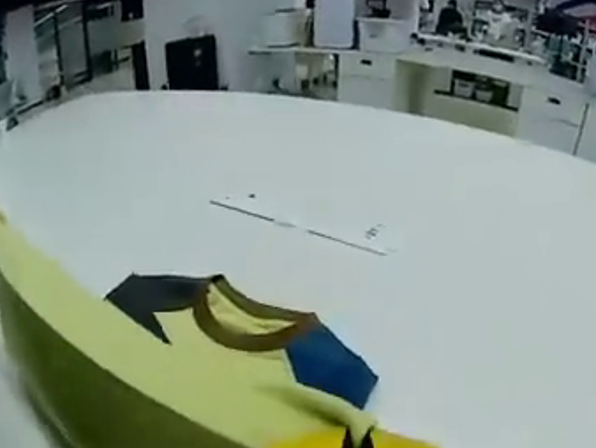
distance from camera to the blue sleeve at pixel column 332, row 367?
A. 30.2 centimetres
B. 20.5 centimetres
A
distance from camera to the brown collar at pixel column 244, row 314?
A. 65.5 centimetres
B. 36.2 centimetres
B
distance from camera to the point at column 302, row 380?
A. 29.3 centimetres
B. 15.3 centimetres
A
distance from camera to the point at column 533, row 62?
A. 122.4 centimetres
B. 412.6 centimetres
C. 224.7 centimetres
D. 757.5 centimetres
B
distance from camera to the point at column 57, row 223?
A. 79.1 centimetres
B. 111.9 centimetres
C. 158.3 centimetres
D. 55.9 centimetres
D
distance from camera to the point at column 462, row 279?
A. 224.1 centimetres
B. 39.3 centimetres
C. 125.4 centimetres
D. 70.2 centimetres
B
